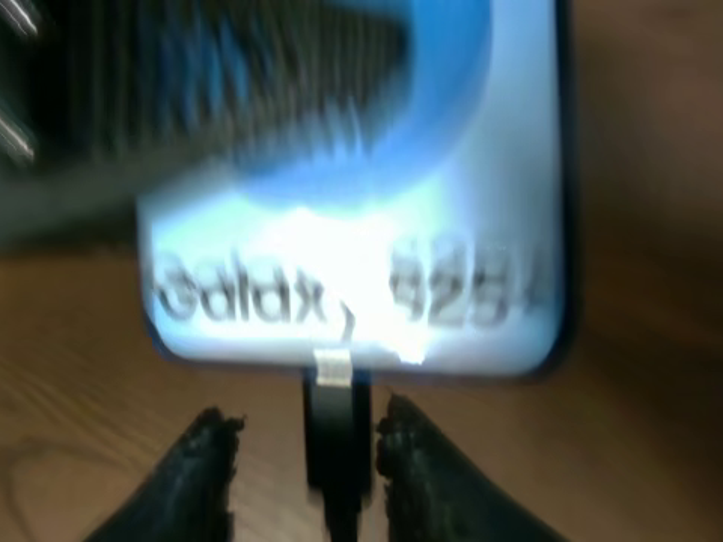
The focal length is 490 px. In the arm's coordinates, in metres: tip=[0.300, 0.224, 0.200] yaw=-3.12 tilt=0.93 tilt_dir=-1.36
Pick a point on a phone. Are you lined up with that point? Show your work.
Phone: pixel (365, 253)
Where the gripper would land if lowered straight down: (382, 495)
Gap right in the picture ≈ 0.020 m (measured parallel to the ground, though from here the point appears left of the landing spot)
Gap up in the picture ≈ 0.025 m
Picture right, in the arm's axes = (cos(yaw), sin(yaw)) = (cos(-3.12), sin(-3.12)) = (-1.000, -0.022)
Picture up, in the arm's axes = (-sin(yaw), cos(yaw)) = (0.022, -1.000)
Move = gap right * picture right + gap up * picture up = 0.020 * (-1.000, -0.022) + 0.025 * (0.022, -1.000) = (-0.019, -0.025) m
Goal = tip + move = (0.300, 0.224) + (-0.019, -0.025) = (0.281, 0.199) m
Length of the move = sqrt((-0.019)^2 + (-0.025)^2) = 0.031 m
Lined up (within 0.02 m)? 0.031 >= 0.02, so no
